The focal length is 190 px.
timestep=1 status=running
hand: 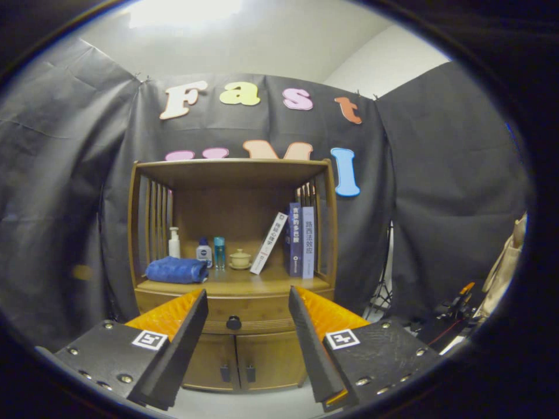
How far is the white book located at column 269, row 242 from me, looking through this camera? 62.5 centimeters
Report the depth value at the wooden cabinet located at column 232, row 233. 77.3 centimeters
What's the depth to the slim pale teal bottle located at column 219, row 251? 67.3 centimeters
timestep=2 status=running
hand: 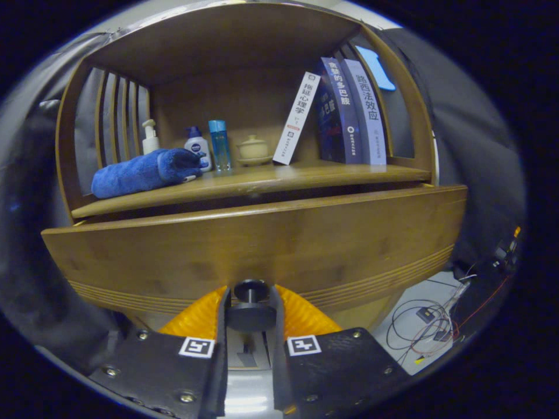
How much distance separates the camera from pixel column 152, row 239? 12.1 centimeters
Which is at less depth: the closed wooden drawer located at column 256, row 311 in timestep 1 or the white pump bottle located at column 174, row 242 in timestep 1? the closed wooden drawer
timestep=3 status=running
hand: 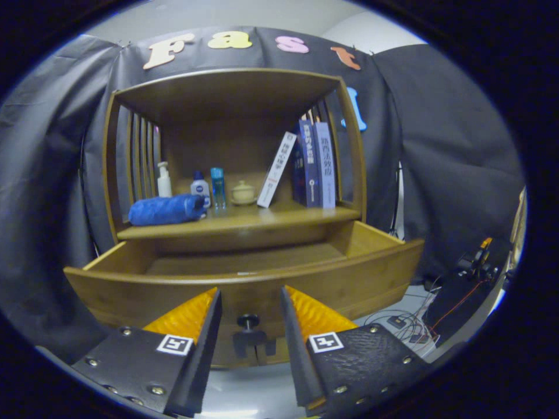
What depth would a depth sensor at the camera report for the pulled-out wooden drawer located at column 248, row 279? 16.4 centimeters
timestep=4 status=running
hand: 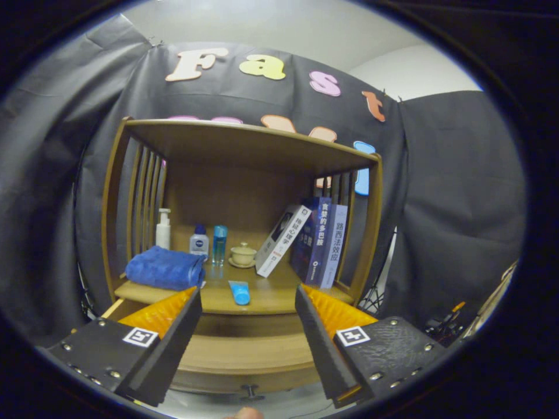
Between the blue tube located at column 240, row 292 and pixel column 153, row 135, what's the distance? 42.2 centimeters
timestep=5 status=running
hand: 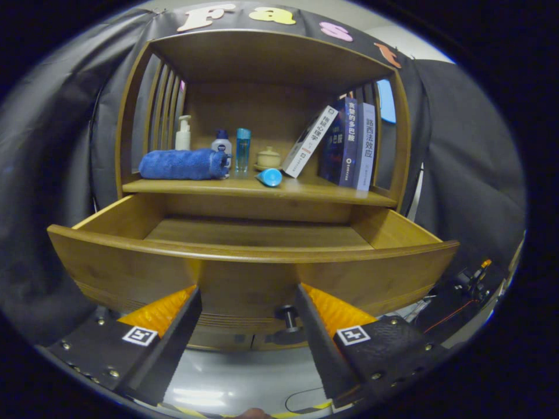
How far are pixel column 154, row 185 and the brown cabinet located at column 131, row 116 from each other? 15.9 centimeters
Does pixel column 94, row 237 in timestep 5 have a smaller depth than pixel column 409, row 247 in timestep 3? yes
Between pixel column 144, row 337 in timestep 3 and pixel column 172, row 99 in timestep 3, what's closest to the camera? pixel column 144, row 337 in timestep 3
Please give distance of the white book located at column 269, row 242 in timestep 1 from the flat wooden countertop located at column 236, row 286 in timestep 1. 20.7 centimeters
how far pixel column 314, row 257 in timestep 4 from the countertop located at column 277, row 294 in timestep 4 14.6 centimeters
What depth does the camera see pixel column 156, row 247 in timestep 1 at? 53.3 centimeters
